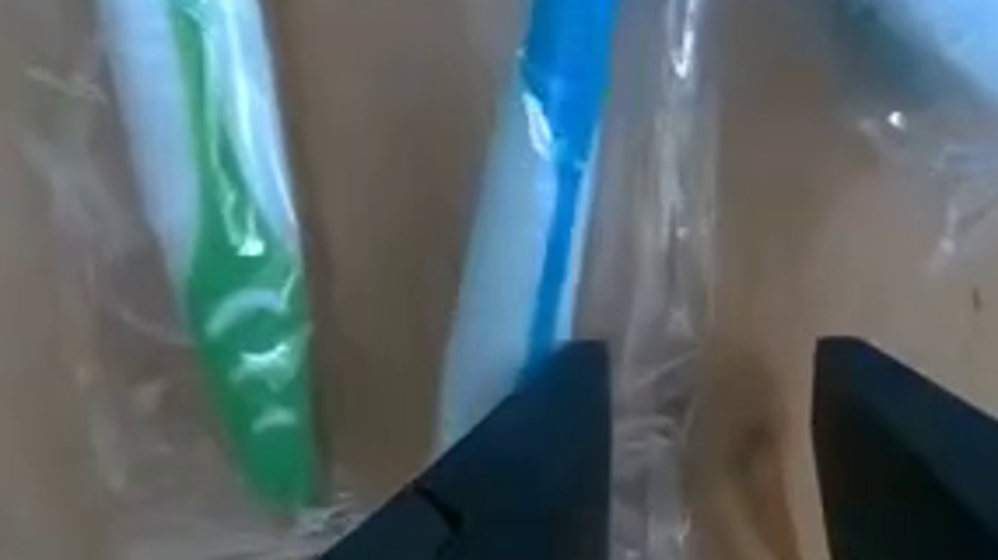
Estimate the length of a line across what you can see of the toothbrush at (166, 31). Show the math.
True size ≈ 1.4 cm
Edge pixels: (107, 44), (261, 11)
Size in pixels = sqrt((261 - 107)^2 + (44 - 11)^2) = 157 px
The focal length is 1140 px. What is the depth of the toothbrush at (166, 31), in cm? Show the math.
Depth = focal length * true size / size in pixels = 1140 * 1.4 / 157 = 10.2 cm
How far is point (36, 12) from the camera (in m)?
0.112
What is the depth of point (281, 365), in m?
0.105
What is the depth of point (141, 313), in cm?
11.2
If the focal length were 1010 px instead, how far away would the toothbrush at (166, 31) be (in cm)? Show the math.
Depth = focal length * true size / size in pixels = 1010 * 1.4 / 157 = 9.0 cm
